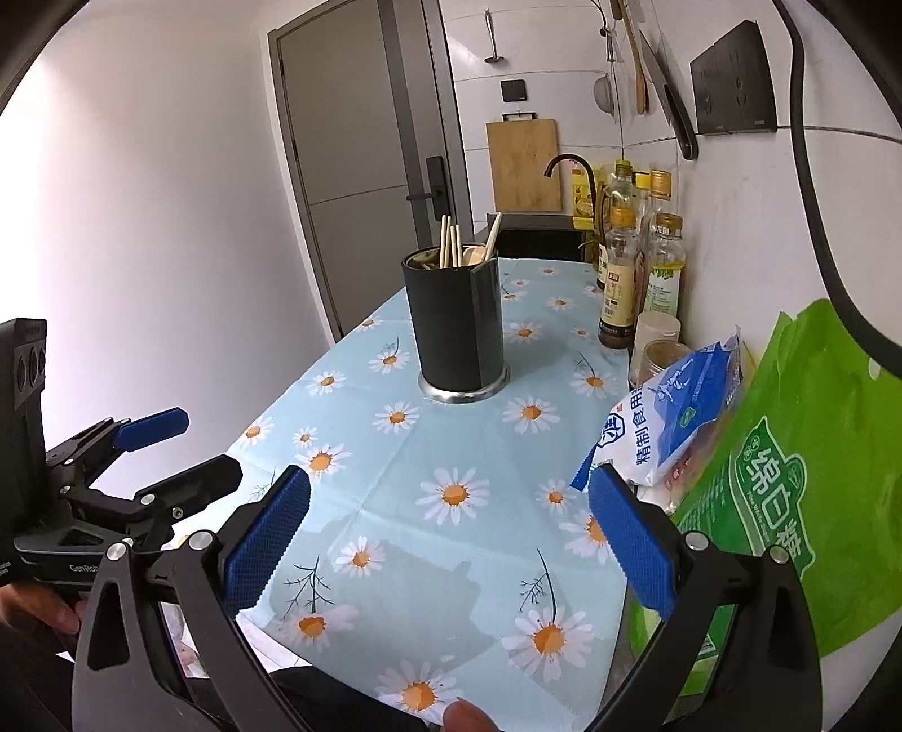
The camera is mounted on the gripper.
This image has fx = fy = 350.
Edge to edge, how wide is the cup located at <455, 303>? 3.9 inches.
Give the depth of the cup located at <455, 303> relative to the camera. 13.7 inches.
